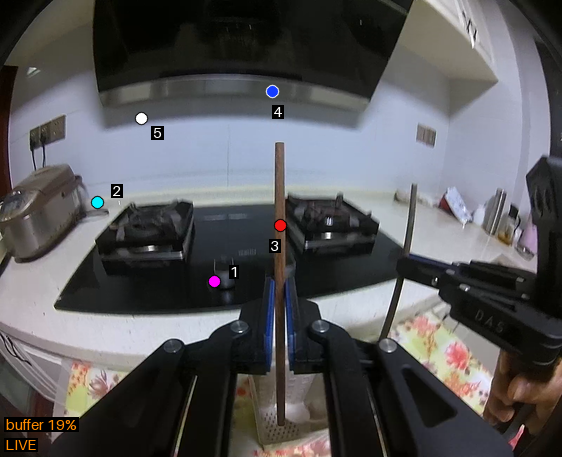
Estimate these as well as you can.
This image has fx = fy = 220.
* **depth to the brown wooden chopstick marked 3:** 122 mm.
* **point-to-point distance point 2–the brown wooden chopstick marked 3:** 851 mm.
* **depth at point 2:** 598 mm.
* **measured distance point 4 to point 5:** 446 mm.
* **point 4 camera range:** 564 mm.
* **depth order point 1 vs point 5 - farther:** Point 5.
